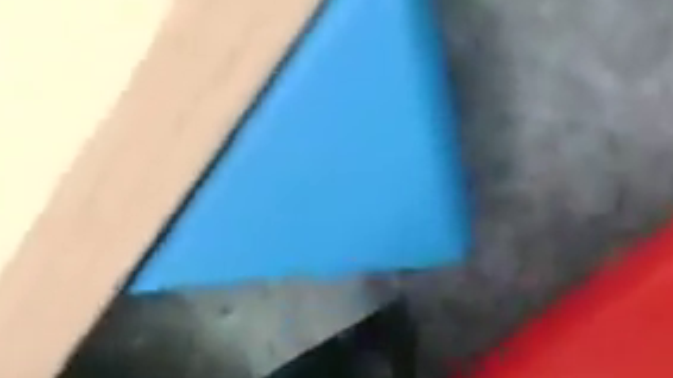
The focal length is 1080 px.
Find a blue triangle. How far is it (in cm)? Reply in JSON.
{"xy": [331, 165], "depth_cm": 10.3}
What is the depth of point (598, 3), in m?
0.100
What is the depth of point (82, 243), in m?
0.104
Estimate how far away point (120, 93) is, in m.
0.099
